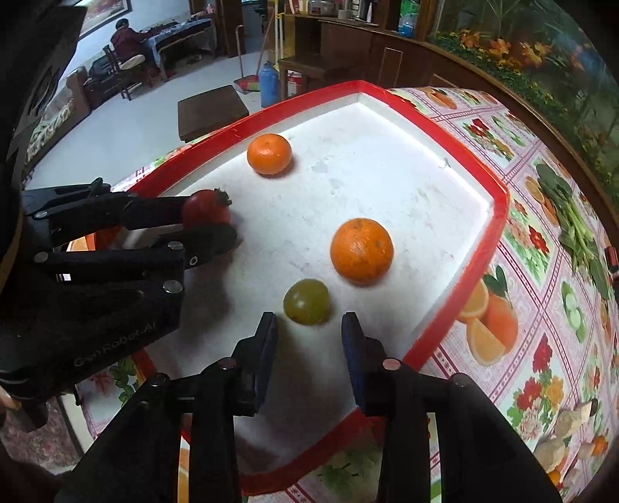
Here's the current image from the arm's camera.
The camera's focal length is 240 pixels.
<question>which one is more distant the red-rimmed white tray or the red tomato
(A) the red-rimmed white tray (B) the red tomato</question>
<answer>A</answer>
<question>Need depth of the green grape from the camera.
(A) 117 mm (B) 31 mm (C) 61 mm</question>
<answer>A</answer>
<question>Is the breadth of the green grape smaller than 57 mm?
(A) Yes (B) No</question>
<answer>A</answer>
<question>Tell me the distance between the red tomato located at (205, 209) and the green grape located at (306, 302).
(A) 141 mm (B) 77 mm (C) 257 mm</question>
<answer>B</answer>
